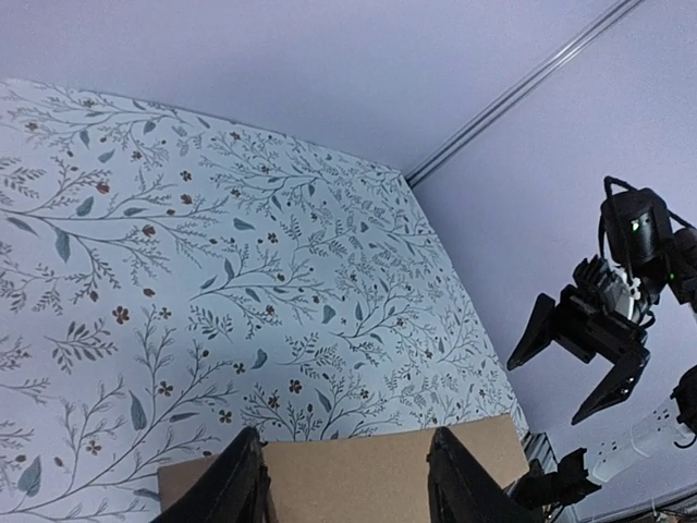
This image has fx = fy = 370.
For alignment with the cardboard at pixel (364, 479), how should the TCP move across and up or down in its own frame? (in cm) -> right by 1 centimetre and down by 8 centimetres
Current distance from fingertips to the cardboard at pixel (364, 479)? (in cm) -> 9 centimetres
